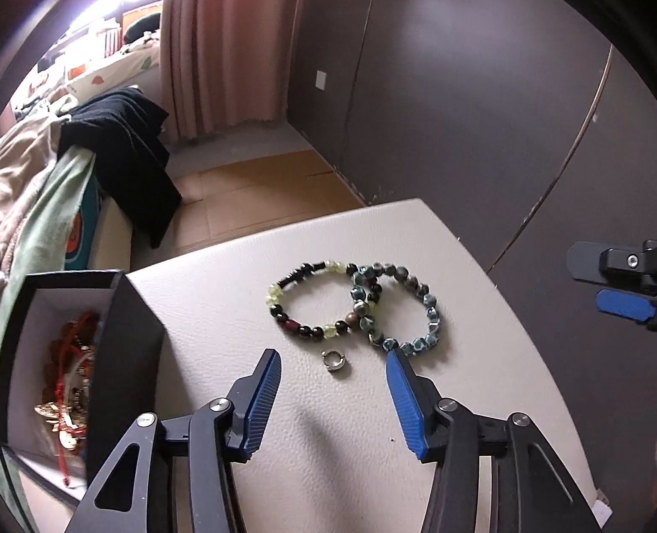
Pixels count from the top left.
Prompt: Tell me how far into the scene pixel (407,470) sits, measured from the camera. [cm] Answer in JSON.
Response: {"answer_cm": 10}

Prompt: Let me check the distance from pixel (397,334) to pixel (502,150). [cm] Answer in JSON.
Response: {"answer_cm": 51}

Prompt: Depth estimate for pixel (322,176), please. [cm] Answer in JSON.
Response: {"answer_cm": 107}

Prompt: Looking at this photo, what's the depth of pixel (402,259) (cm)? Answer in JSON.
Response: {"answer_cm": 20}

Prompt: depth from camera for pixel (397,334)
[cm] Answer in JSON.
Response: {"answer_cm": 16}

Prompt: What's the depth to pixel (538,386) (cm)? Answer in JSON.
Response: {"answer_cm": 13}

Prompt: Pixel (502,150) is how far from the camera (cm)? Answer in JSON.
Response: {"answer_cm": 42}

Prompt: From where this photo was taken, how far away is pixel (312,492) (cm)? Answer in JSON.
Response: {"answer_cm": 9}

